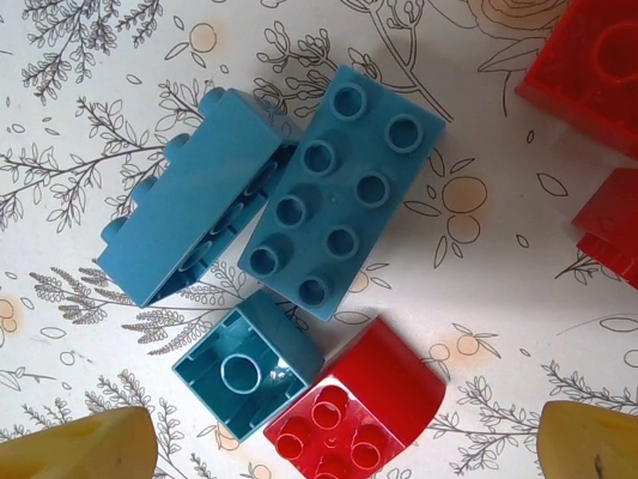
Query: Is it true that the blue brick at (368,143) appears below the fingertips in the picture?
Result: no
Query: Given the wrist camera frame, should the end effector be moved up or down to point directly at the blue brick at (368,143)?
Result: up
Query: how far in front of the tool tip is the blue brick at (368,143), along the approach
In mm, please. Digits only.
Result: 51
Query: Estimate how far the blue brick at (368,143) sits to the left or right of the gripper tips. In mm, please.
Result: right: 6
